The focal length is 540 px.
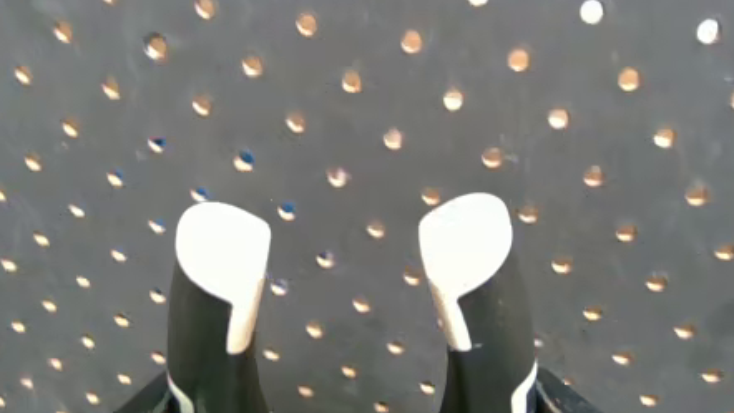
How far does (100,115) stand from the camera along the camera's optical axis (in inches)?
5.75

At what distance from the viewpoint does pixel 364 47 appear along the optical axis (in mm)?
133

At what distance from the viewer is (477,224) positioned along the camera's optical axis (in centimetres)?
7.3

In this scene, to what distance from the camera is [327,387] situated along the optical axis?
17.6 centimetres

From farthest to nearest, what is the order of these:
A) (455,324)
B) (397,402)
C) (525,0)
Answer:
(397,402) > (525,0) > (455,324)

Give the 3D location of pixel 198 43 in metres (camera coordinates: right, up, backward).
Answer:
(-0.043, 0.042, -0.136)

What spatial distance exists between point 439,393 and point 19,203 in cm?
14.4

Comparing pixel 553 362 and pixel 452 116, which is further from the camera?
pixel 553 362

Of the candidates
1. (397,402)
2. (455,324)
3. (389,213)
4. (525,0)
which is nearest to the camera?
(455,324)

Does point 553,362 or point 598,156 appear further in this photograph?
point 553,362

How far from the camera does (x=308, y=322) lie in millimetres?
166

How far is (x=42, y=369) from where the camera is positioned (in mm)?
187

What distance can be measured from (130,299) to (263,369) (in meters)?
0.049

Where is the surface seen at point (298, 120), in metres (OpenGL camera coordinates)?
(-0.018, 0.023, -0.142)

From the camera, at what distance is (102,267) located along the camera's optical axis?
0.545 ft

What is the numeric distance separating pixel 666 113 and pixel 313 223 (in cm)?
9.4

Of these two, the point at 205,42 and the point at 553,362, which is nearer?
the point at 205,42

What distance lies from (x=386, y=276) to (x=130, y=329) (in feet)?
0.290

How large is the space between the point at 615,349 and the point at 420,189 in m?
0.075

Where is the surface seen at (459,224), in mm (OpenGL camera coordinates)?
(12, -2, -74)

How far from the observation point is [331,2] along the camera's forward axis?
12.9cm

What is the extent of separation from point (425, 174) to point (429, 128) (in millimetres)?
13

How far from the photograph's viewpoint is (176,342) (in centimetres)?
7.9
